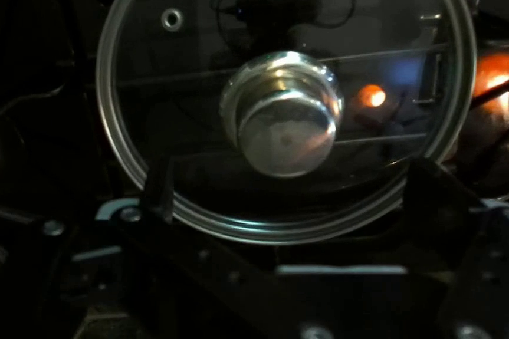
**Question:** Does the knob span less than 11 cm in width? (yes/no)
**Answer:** yes

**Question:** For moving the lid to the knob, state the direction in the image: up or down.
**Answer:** down

